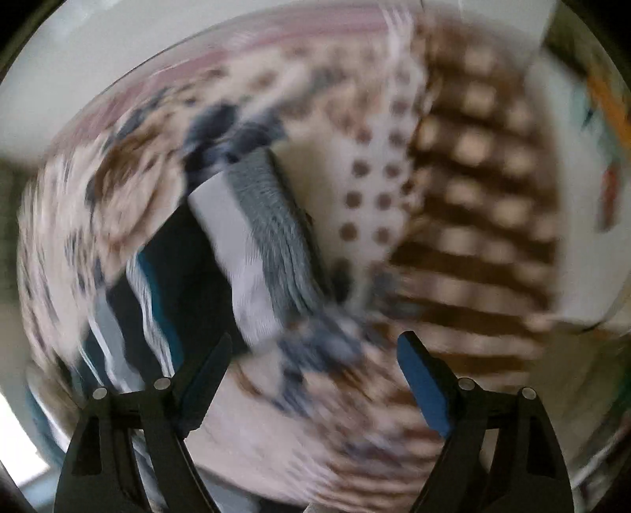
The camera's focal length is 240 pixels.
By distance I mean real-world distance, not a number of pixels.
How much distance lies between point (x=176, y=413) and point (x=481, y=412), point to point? About 9.0 cm.
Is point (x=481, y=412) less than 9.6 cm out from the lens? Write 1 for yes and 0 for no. 1
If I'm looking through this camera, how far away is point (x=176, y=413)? About 5.5 cm.
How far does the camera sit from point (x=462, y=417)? About 4.8 cm.
